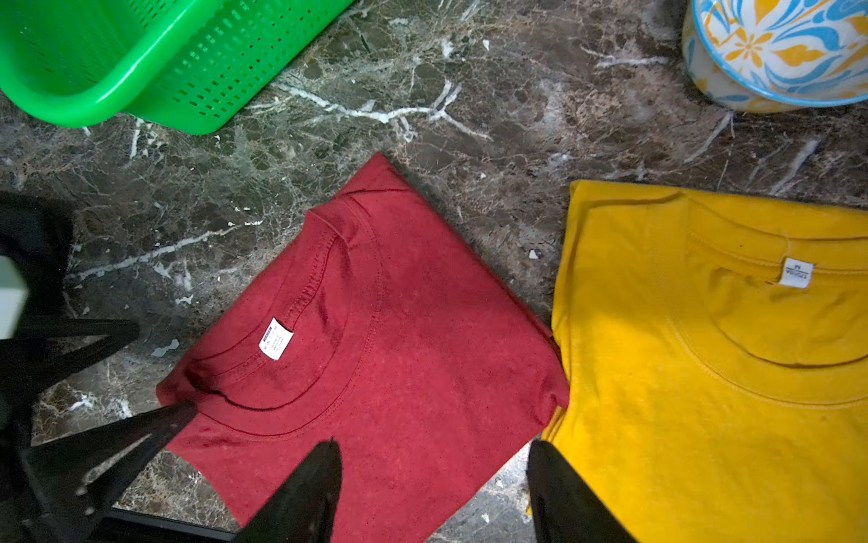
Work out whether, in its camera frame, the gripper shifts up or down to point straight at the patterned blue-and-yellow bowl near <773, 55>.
up
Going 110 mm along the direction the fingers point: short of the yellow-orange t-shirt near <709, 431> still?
no
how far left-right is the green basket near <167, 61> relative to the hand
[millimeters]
left by 153 mm
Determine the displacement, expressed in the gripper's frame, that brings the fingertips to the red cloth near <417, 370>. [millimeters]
left by 10 mm, down by 69 mm and forward by 109 mm
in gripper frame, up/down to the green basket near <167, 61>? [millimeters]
up by 114 mm
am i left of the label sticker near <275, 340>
no
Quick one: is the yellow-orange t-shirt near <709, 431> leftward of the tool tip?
no
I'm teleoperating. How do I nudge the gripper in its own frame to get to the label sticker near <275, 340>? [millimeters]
left by 122 mm, down by 59 mm and forward by 129 mm
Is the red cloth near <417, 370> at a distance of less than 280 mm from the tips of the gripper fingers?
yes
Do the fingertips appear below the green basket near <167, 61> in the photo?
yes
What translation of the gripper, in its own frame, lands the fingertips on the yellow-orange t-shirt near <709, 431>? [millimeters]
right by 179 mm, down by 82 mm and forward by 73 mm
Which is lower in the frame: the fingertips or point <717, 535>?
point <717, 535>
